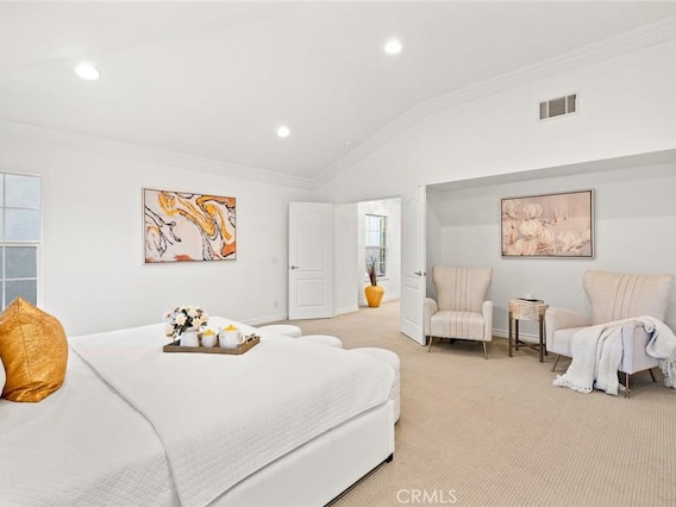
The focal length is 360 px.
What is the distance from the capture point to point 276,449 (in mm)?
1476

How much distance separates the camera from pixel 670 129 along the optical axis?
120 inches

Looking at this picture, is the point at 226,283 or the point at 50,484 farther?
the point at 226,283

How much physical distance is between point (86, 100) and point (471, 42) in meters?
3.71

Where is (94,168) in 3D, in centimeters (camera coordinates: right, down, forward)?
(-275, -97, 420)

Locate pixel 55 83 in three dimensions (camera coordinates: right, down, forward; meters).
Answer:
(-2.48, -1.49, 3.27)

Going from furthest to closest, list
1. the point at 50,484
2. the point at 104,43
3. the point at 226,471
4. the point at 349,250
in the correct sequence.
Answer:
the point at 349,250 → the point at 104,43 → the point at 226,471 → the point at 50,484

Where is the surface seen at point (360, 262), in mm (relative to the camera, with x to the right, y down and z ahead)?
(500, 195, 7971)

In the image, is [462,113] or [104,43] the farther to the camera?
[462,113]

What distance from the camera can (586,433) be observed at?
7.55 ft

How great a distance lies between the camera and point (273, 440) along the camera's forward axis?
147 cm

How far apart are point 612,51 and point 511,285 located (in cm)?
272

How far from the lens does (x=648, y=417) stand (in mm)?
2487

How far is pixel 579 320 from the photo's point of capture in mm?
3568

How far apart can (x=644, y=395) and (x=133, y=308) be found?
5297mm

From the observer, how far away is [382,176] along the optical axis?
5367 millimetres

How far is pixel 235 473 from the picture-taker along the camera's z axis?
4.39 feet

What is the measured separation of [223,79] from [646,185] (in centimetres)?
447

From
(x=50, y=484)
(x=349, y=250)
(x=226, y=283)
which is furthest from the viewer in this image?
(x=349, y=250)

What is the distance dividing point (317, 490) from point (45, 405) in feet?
3.85

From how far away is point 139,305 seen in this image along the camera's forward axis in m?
4.57

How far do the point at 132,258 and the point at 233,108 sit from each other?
86.4 inches

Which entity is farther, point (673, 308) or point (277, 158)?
point (277, 158)
